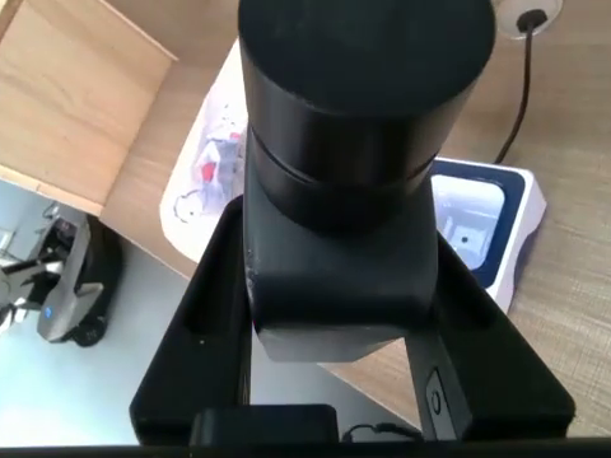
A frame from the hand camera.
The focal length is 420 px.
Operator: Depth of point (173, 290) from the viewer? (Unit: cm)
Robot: 155.6 centimeters
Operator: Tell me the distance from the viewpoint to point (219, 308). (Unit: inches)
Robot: 3.5 inches
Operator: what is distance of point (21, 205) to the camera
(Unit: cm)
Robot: 253.2 centimeters
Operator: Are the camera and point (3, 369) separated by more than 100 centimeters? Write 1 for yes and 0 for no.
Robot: 1
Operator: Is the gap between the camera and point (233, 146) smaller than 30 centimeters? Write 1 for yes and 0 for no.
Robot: 0
